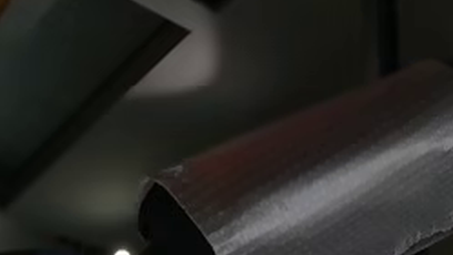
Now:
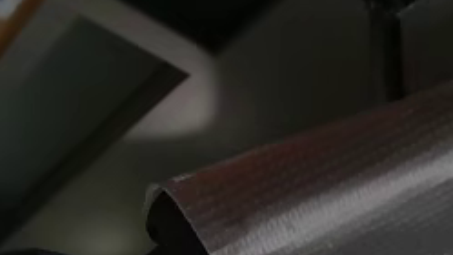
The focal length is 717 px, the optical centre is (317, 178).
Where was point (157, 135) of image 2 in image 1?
[160, 92]
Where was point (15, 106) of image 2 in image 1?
[17, 66]
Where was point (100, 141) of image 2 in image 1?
[104, 99]
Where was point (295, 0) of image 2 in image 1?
out of view
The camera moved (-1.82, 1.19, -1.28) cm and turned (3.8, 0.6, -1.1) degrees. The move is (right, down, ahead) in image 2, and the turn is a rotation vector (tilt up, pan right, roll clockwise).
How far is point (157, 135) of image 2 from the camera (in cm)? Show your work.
In image 1: (160, 92)
Lens distortion: small
Corrected for the turn = (160, 92) rotated by (-3.8, -0.6, 1.1) degrees = (154, 137)
Disparity in x = 154 - 157 = -3 px, too small to triangulate
Depth by eye ~ 444.8 cm
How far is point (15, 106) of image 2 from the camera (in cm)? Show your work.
In image 1: (17, 66)
Lens distortion: small
Corrected for the turn = (17, 66) rotated by (-3.8, -0.6, 1.1) degrees = (12, 108)
Disparity in x = 12 - 15 = -3 px, too small to triangulate
Depth by eye ~ 463.3 cm
